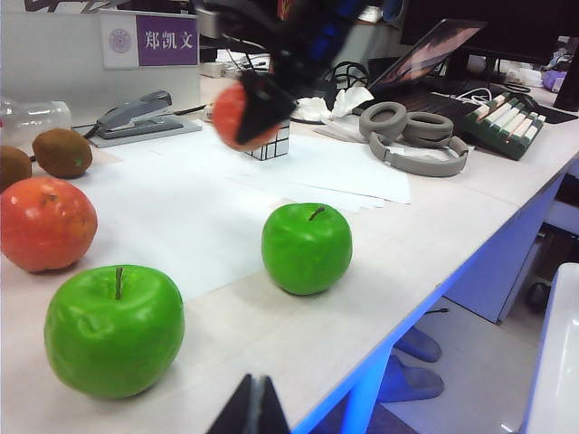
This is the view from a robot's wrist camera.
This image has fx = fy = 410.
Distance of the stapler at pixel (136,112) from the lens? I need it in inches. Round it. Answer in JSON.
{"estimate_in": 25}

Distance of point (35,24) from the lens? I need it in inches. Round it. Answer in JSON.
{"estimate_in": 22}

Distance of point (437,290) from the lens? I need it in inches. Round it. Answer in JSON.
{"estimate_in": 16}

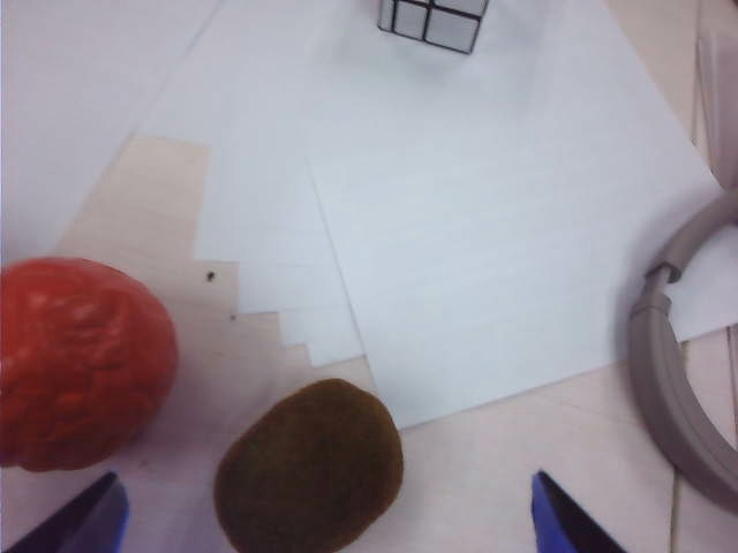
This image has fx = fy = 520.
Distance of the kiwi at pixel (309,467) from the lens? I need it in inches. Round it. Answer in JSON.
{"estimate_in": 7}

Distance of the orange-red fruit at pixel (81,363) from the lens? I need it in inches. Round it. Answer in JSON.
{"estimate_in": 6}

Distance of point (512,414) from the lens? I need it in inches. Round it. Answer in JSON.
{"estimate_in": 9}

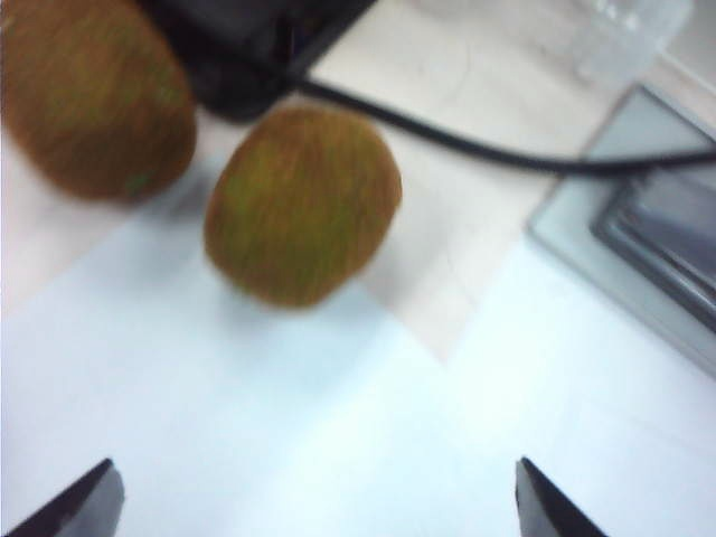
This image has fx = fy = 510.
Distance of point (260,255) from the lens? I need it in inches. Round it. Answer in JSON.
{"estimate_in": 6}

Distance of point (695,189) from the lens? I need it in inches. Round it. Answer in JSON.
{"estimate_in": 7}

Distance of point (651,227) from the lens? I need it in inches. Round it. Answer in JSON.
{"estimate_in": 7}

